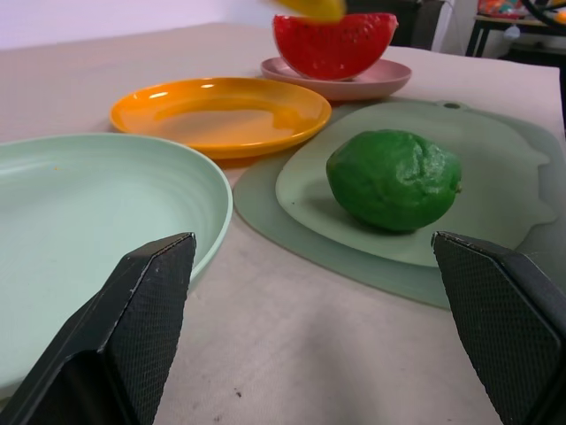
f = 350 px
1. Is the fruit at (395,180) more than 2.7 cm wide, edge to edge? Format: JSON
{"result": true}
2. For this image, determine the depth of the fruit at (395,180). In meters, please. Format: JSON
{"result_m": 0.163}
